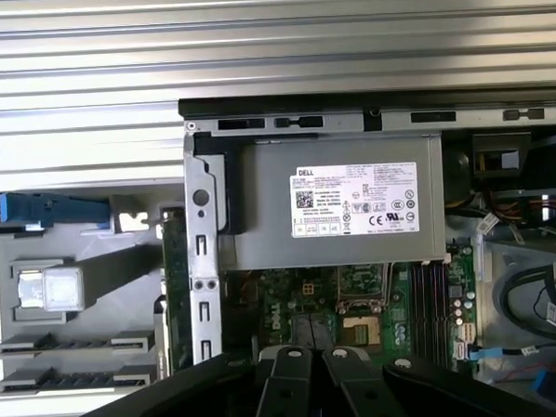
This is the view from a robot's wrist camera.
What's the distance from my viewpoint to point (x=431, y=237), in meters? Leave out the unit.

0.223

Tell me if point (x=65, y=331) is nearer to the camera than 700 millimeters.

Yep

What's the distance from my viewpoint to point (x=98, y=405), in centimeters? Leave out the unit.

38.1

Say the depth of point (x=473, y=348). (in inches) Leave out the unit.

13.8

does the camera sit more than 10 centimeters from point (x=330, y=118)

Yep

